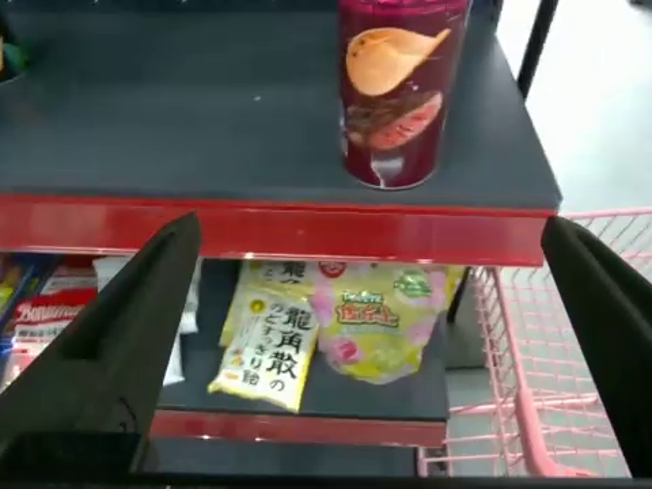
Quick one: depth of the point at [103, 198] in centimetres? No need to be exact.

30

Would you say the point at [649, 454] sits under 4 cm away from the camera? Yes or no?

No

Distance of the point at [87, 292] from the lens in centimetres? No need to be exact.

69

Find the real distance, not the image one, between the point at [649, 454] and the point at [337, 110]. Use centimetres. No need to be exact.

31

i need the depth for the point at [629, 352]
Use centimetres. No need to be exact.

9

